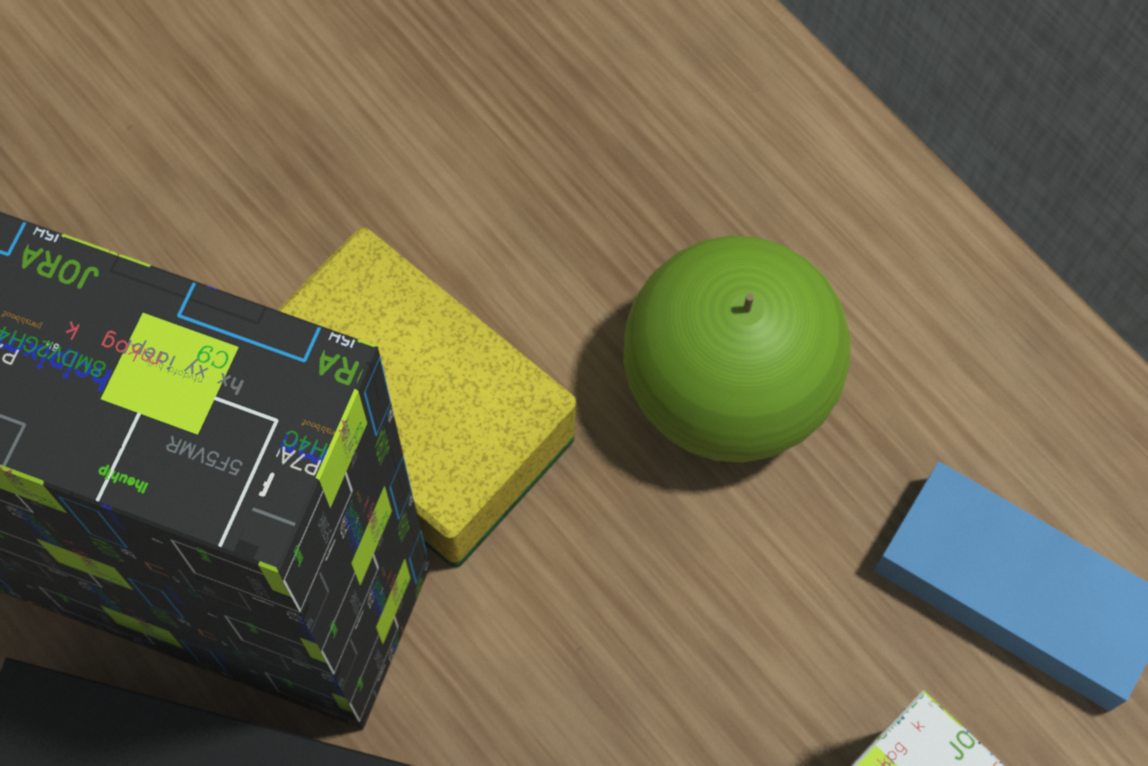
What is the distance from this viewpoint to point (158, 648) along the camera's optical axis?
0.616 m

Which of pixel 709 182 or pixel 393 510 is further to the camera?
pixel 709 182

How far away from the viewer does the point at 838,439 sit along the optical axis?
65.2 centimetres

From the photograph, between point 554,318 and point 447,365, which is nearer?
point 447,365

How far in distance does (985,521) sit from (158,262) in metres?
0.303

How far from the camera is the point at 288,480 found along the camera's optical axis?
16.85 inches

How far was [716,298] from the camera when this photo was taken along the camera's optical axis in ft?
1.955

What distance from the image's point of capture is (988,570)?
2.024 feet

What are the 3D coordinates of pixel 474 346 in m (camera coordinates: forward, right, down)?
(0.619, -0.033, -0.012)

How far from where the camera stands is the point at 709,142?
27.23 inches

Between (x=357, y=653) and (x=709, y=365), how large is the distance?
0.142 metres

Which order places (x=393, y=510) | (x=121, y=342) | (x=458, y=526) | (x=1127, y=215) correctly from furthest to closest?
(x=1127, y=215), (x=458, y=526), (x=393, y=510), (x=121, y=342)

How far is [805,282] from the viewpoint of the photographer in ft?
1.981

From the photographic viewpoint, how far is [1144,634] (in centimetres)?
61.0

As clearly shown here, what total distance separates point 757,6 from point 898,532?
216 mm

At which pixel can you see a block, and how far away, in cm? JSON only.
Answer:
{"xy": [1022, 586], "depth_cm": 61.5}

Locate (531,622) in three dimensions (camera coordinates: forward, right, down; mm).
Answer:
(629, -14, 80)

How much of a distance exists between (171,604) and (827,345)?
221mm
